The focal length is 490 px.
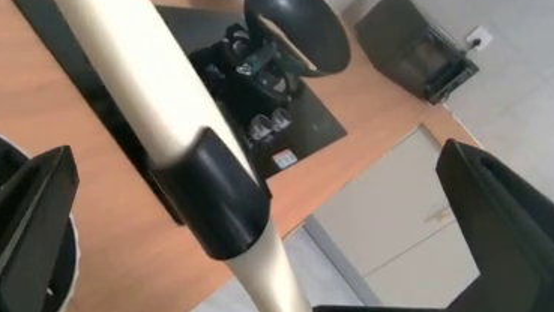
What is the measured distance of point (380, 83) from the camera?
152.4cm

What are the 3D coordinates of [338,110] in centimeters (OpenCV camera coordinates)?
(13.5, -10.3, 114.7)

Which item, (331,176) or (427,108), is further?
(427,108)

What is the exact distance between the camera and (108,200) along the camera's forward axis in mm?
501

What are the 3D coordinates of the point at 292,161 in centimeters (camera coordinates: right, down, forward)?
(2.2, 0.9, 84.5)

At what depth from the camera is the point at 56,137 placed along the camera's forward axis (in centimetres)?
50.0

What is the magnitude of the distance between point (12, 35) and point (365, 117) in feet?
2.883

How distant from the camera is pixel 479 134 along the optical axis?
1715mm

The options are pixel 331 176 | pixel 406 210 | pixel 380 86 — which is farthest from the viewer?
pixel 406 210

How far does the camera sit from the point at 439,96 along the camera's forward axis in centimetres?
170.1

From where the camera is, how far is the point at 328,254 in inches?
79.83

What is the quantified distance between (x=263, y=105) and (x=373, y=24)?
3.073ft

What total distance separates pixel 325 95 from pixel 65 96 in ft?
2.247

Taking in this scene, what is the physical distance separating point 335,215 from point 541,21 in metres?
0.941

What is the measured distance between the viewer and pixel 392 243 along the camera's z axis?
189.5cm

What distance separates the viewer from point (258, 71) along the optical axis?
0.772m

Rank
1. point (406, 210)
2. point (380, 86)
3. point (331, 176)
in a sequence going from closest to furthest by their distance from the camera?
point (331, 176) < point (380, 86) < point (406, 210)

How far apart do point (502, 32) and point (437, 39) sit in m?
0.289

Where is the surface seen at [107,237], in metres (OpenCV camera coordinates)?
(-0.170, 0.081, 0.469)

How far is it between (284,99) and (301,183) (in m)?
0.142

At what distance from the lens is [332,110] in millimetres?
1116

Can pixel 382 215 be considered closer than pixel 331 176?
No

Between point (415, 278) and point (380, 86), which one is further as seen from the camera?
point (415, 278)
